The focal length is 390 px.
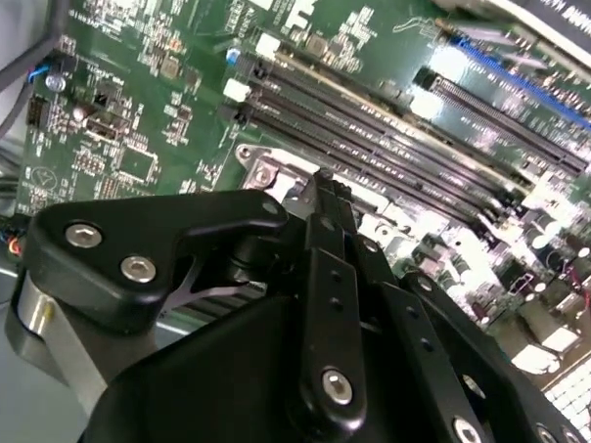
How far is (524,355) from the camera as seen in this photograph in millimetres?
218

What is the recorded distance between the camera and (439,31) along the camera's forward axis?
16.1cm

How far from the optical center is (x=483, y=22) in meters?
0.114

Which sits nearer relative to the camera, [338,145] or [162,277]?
[162,277]

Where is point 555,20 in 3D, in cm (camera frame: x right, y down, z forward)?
(6.5, -5.1, 9.7)

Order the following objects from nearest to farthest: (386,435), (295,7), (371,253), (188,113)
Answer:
(386,435)
(371,253)
(295,7)
(188,113)

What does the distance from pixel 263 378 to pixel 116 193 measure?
0.162m

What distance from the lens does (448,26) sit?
0.474ft

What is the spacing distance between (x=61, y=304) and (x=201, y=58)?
0.421 feet

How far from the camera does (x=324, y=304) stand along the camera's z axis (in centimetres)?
8.0

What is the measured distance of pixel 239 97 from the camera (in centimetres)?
15.6

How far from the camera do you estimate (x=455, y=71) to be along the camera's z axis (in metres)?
0.169

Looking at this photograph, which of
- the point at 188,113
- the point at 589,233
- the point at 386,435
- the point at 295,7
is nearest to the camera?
the point at 386,435

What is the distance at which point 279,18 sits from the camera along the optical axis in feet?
0.519

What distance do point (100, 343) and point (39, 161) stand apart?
16.0 cm

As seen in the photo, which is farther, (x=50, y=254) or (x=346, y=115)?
(x=346, y=115)

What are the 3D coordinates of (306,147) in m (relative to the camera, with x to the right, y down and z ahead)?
(0.005, -0.035, 0.182)

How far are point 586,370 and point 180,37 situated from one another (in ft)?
0.861

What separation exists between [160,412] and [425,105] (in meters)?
0.165

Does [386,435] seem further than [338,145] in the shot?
No

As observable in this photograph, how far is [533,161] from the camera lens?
0.619ft

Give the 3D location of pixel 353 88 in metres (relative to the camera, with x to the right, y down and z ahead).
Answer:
(0.026, -0.059, 0.171)

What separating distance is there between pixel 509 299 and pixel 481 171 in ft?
0.307
